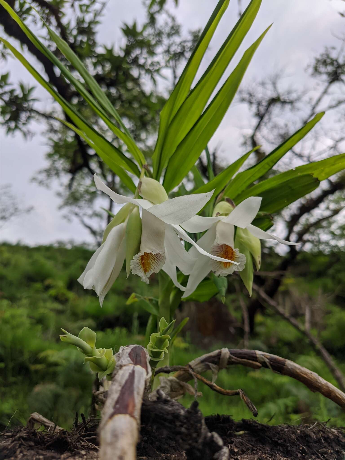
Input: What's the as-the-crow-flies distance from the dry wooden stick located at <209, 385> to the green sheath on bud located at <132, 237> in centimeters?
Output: 11.3 centimetres
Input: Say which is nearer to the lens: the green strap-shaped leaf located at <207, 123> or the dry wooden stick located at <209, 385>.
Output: The dry wooden stick
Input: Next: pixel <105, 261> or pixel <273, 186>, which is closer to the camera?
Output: Pixel <105, 261>
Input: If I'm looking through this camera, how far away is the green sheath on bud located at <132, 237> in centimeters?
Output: 23.2 centimetres
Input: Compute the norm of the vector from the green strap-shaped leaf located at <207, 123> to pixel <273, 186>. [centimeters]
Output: 7.8 centimetres
